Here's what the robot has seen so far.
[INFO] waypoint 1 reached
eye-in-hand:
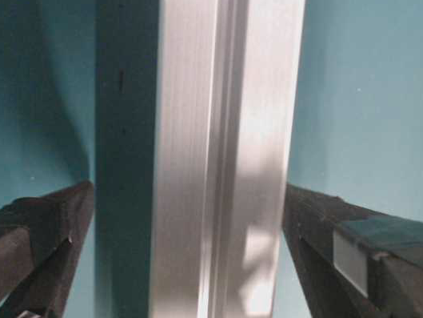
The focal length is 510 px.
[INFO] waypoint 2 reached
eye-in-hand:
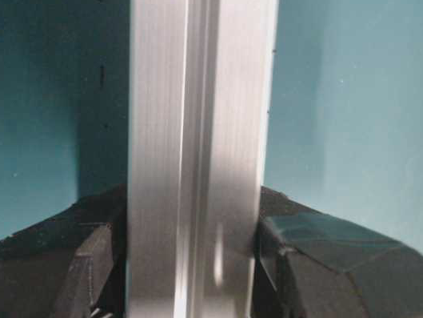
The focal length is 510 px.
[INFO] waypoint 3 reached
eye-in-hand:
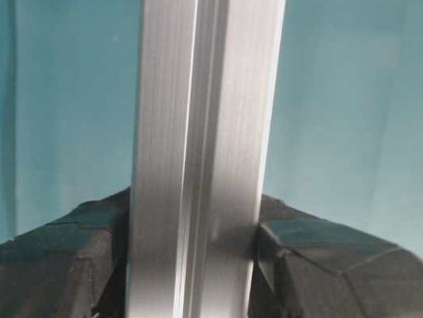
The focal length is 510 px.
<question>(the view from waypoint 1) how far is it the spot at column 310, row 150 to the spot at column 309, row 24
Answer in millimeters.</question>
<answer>39 millimetres</answer>
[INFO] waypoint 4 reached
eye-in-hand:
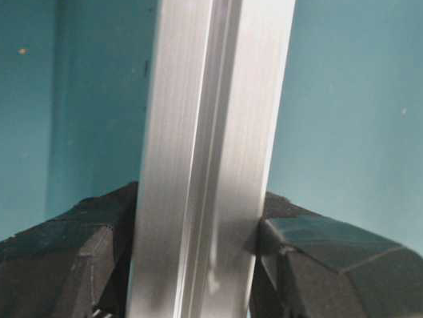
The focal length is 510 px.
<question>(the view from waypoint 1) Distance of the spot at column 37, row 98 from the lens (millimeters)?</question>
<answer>150 millimetres</answer>
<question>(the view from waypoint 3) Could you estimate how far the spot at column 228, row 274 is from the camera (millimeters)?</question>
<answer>119 millimetres</answer>
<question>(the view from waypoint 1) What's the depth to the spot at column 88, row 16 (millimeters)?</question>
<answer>148 millimetres</answer>
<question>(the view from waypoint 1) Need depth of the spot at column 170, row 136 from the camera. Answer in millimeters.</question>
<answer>96 millimetres</answer>
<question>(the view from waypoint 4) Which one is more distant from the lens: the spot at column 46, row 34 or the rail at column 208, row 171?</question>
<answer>the spot at column 46, row 34</answer>
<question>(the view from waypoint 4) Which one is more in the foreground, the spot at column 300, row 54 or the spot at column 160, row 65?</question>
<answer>the spot at column 160, row 65</answer>
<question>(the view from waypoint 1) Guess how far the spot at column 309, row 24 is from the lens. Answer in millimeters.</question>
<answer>157 millimetres</answer>
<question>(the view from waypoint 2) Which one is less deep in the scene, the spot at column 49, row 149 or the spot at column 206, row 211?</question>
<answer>the spot at column 206, row 211</answer>
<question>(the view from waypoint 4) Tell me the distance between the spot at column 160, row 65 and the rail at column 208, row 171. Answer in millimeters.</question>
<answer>26 millimetres</answer>
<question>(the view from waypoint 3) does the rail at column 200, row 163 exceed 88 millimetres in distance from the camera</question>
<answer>yep</answer>
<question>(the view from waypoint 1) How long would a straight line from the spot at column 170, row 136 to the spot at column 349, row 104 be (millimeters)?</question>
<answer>85 millimetres</answer>
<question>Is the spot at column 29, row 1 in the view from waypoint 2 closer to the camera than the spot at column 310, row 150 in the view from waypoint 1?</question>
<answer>yep</answer>
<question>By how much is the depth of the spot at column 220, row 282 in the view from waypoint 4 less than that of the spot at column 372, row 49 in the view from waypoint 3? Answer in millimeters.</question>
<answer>338 millimetres</answer>
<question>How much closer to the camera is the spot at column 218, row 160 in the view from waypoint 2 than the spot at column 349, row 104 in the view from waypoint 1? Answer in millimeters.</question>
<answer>51 millimetres</answer>
